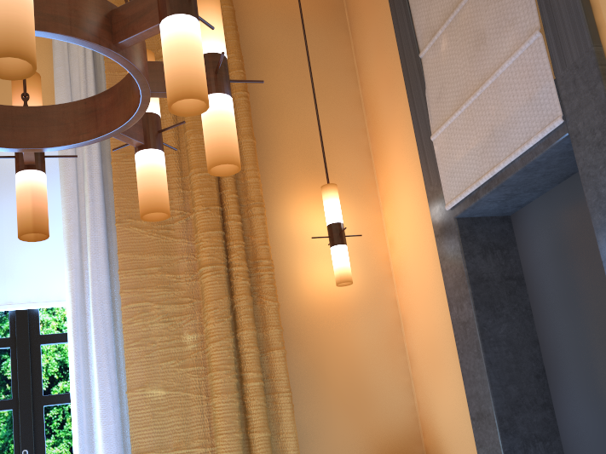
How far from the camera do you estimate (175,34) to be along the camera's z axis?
1604 mm

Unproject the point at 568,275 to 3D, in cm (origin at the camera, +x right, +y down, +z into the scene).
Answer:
(109, 20, 309)

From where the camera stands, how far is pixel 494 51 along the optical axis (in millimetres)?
3021

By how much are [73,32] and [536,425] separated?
2.47 metres

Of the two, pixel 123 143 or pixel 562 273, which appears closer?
pixel 562 273

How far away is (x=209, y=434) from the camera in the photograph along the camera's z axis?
11.2 feet

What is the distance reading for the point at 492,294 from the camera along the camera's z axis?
3312 mm

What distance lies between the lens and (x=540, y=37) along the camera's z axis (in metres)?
2.73

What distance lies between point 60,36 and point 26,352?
7.96 ft

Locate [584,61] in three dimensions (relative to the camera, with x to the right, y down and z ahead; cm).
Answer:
(94, -55, 253)

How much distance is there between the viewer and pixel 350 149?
4301mm

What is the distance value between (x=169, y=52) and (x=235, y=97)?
94.6 inches

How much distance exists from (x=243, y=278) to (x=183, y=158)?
0.71 m

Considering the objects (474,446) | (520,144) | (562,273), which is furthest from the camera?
(474,446)

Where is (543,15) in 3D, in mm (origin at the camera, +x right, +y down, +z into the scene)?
(865, -760, 2732)

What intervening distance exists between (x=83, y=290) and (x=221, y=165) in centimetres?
180

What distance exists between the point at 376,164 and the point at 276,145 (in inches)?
22.8

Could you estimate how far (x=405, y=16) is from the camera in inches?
149

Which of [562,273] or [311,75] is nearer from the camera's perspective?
[562,273]

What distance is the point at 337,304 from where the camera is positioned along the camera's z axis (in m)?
3.96

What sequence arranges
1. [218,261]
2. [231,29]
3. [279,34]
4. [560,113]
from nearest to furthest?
[560,113] → [218,261] → [231,29] → [279,34]

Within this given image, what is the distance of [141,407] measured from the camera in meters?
3.37

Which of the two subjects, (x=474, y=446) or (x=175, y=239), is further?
(x=175, y=239)
